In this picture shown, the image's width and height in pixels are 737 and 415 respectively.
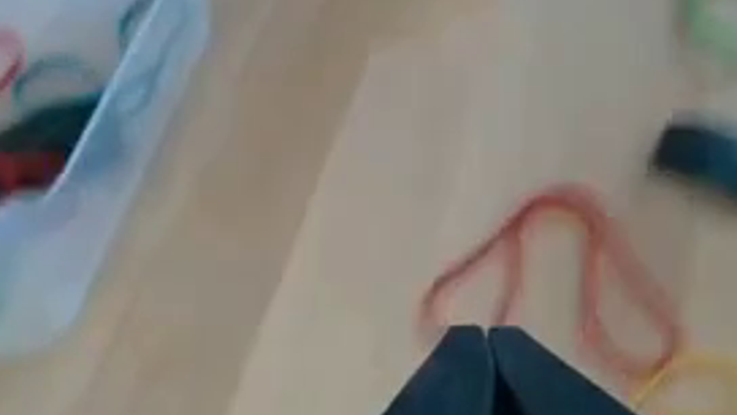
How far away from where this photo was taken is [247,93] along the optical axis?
1.193 ft

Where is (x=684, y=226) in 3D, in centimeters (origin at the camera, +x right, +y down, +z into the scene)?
(11.7, 0.7, 32.4)

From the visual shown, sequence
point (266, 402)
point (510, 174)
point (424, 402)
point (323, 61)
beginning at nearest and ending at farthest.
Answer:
1. point (424, 402)
2. point (266, 402)
3. point (510, 174)
4. point (323, 61)

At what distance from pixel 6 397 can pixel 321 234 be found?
4.73 inches

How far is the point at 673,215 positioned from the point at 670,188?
13 mm

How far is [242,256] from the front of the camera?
32.0 cm

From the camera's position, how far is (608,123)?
0.352 meters

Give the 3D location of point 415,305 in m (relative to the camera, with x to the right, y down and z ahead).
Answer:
(0.017, 0.034, 0.307)

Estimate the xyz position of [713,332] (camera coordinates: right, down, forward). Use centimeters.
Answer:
(11.9, 4.3, 29.9)

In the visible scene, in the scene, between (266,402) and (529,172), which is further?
(529,172)

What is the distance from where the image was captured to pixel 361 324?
30.3cm

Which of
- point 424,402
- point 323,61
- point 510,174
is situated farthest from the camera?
point 323,61

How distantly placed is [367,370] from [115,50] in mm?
181

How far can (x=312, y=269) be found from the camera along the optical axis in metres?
0.315

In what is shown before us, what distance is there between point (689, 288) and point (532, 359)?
235 millimetres

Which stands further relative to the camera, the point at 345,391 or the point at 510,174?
the point at 510,174

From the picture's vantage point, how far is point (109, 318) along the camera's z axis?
0.306 meters

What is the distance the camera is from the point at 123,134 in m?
0.328

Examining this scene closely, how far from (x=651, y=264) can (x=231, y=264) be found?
151 millimetres

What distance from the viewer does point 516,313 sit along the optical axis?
30.5cm

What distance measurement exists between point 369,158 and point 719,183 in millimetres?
132

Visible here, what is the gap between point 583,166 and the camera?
0.340 meters

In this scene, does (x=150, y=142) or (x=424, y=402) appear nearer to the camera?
(x=424, y=402)
